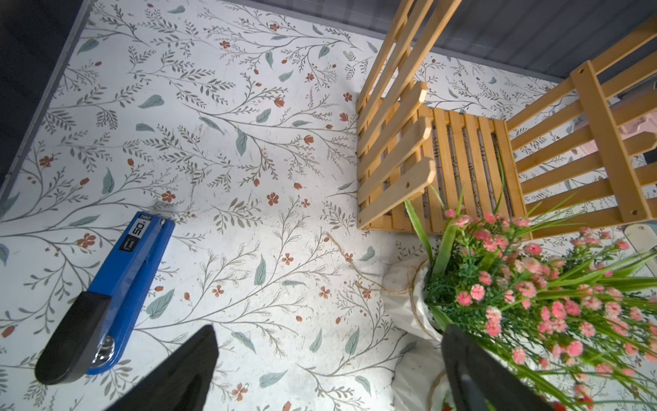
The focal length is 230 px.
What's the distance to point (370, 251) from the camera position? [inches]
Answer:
12.9 in.
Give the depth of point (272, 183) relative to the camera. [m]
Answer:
0.324 m.
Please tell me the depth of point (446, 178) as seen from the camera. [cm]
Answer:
36.6 cm.
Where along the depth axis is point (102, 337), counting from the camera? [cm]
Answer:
21.2 cm.
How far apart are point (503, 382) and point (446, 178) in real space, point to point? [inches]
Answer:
13.5 in.
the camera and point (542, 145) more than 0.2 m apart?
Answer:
Yes.
